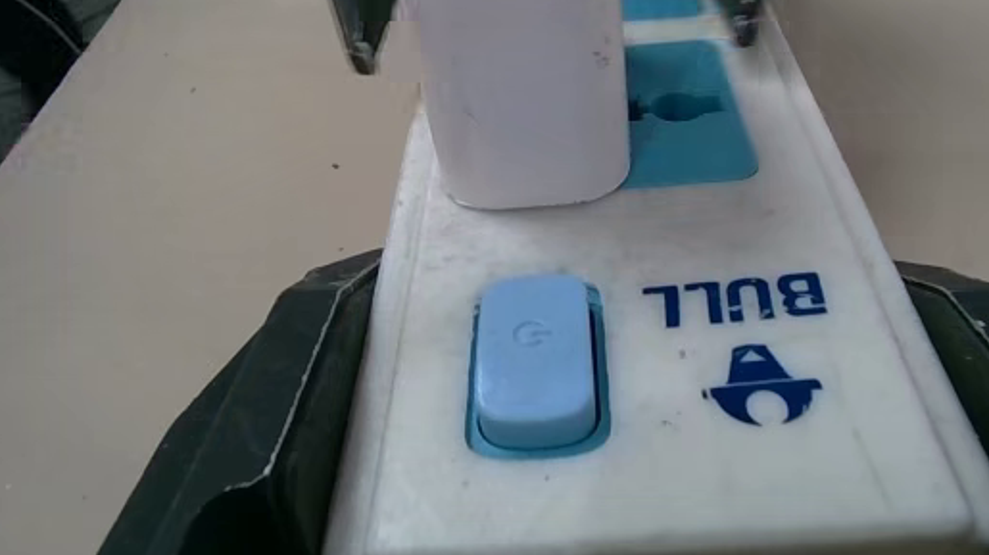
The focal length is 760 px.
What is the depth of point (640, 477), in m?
0.064
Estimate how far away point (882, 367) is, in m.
0.070
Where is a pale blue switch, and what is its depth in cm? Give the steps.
Location: (532, 377)
Edge pixels: (475, 361), (594, 361)
Size in the image = 594 − 475 = 119 px
Actual size ≈ 1.1 cm
Depth = focal length × actual size ÷ size in the image = 760 × 1.1 ÷ 119 = 7.0 cm
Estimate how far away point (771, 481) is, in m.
0.064
